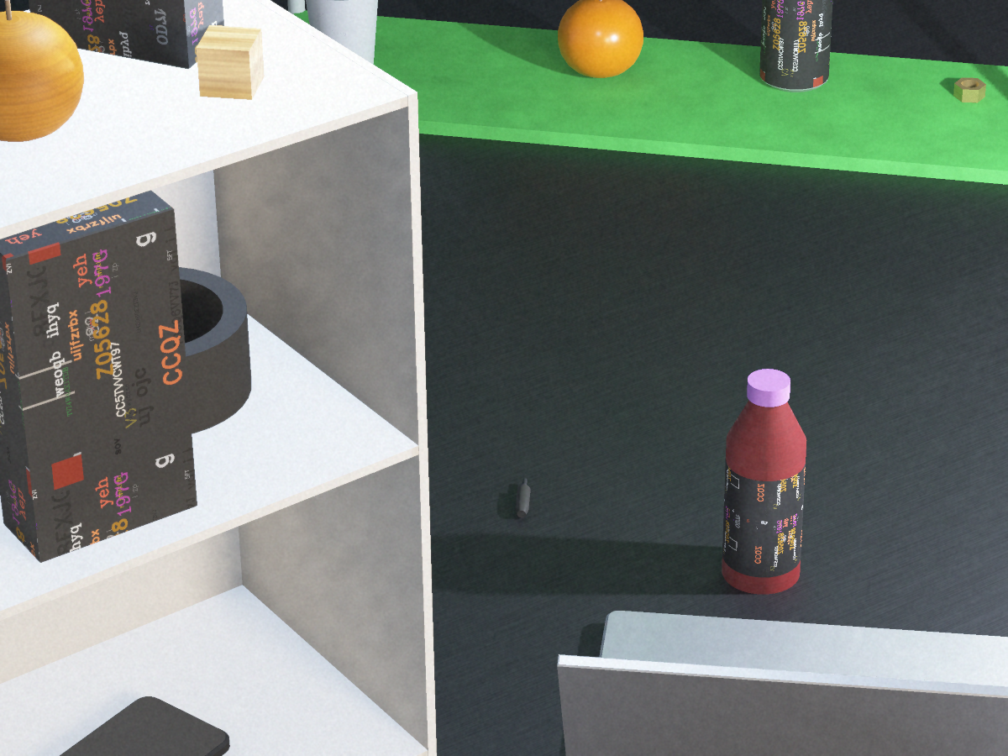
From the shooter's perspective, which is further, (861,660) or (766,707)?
(861,660)

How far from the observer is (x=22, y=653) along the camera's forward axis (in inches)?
67.66

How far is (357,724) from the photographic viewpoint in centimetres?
168.3

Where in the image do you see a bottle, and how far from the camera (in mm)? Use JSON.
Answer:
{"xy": [763, 490], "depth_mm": 2094}

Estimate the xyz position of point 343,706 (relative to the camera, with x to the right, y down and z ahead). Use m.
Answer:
(-0.092, 0.189, 1.697)

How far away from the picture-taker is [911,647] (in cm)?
206.6

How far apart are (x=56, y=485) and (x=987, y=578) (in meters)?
0.91

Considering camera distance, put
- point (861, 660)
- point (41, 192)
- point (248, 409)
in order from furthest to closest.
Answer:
point (861, 660)
point (248, 409)
point (41, 192)

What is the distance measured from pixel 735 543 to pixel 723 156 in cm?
67.3

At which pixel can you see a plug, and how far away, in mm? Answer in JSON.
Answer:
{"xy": [522, 499], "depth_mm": 2232}

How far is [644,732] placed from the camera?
5.939 ft

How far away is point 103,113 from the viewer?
1.44 metres

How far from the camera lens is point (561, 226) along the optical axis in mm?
2616

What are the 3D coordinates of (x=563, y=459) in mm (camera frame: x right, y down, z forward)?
(46, 64, 2296)

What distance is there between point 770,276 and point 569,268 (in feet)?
0.57

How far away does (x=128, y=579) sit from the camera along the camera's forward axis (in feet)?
5.72

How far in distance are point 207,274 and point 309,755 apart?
0.909 ft

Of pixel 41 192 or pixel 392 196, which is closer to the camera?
pixel 41 192

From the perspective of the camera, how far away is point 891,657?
2057 millimetres
